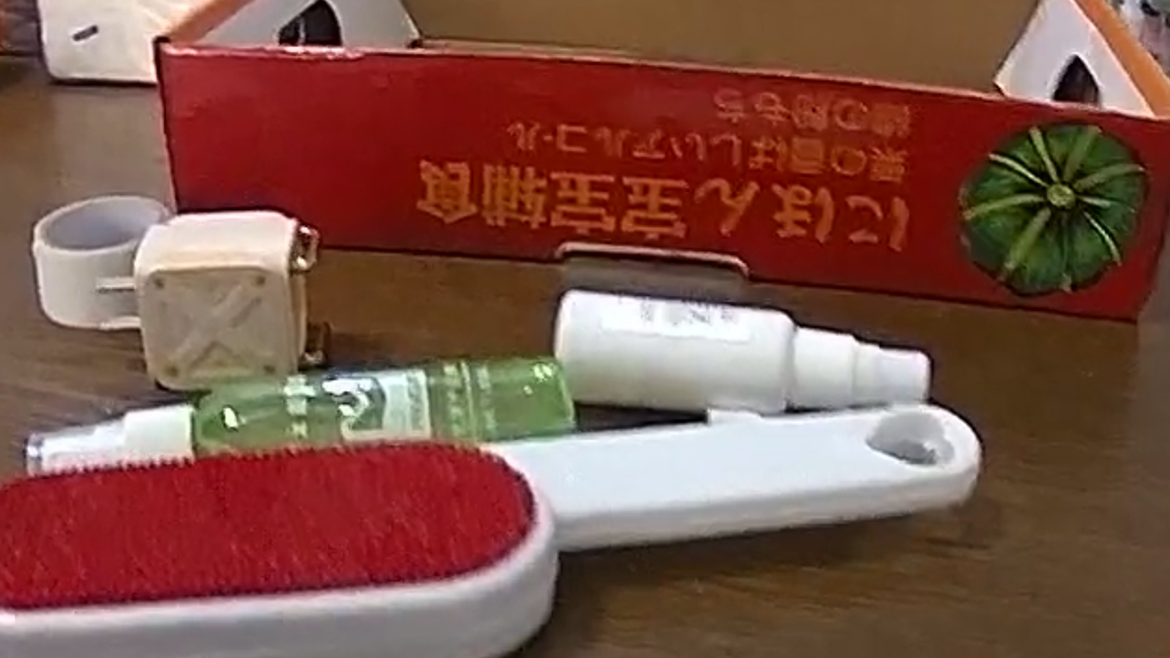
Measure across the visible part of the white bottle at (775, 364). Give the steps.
Real span ≈ 9.6 cm
Edges: (556, 346), (929, 378)
Span in the image = √((929 − 556)² + (378 − 346)²) = 374 px
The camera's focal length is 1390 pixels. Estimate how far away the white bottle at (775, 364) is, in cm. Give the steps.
Distance from the camera = focal length × real span ÷ span in the image = 1390 × 9.6 ÷ 374 = 35.7 cm
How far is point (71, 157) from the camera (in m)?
0.532
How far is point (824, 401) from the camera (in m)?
0.352
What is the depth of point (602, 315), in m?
0.355
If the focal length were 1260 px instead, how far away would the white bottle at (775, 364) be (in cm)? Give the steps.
Distance from the camera = focal length × real span ÷ span in the image = 1260 × 9.6 ÷ 374 = 32.3 cm
